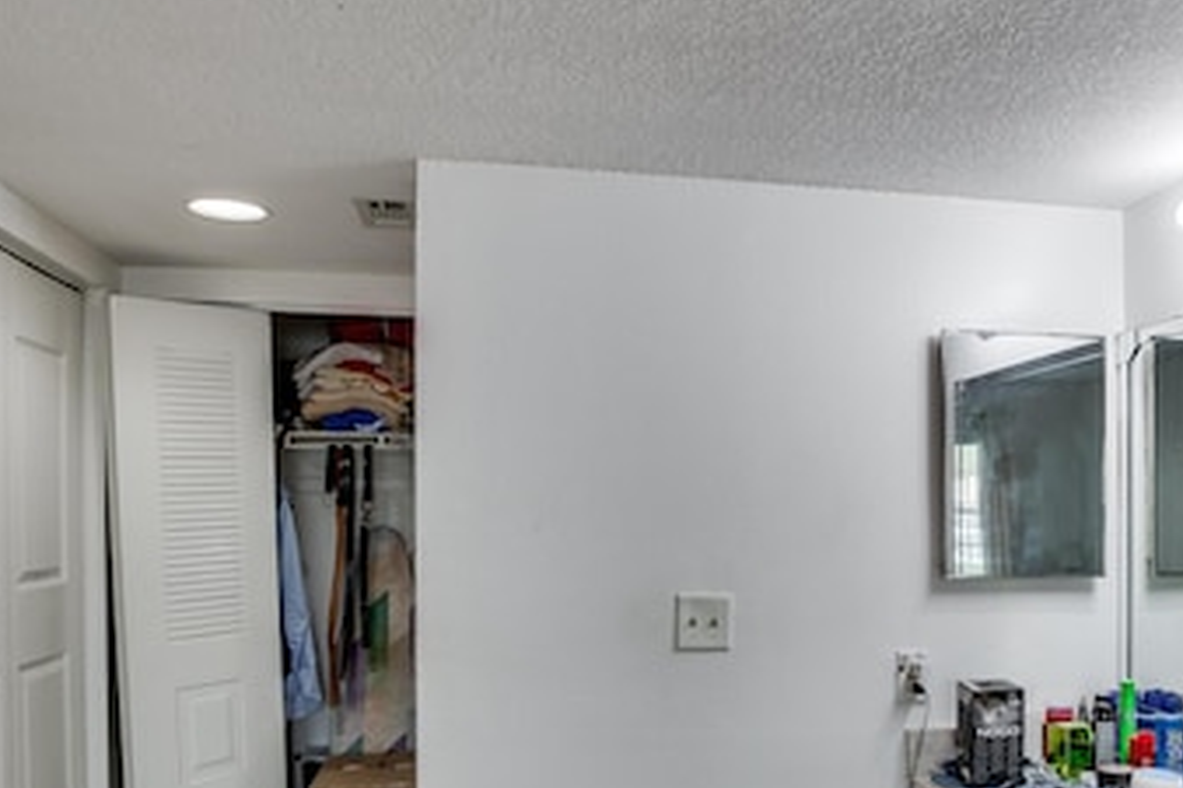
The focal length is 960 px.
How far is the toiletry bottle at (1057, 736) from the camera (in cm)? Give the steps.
Opposite edges: (1060, 705), (1052, 771)
Actual span ≈ 15.2 cm
Span in the image = √((1060 - 1052)² + (771 - 705)²) = 66 px
Depth = focal length × actual span / span in the image = 960 × 15.2 / 66 = 221.1 cm
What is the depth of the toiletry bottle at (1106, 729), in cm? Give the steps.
Opposite edges: (1104, 692), (1108, 769)
Actual span ≈ 17.6 cm
Span in the image = √((1108 - 1104)² + (769 - 692)²) = 77 px
Depth = focal length × actual span / span in the image = 960 × 17.6 / 77 = 219.4 cm
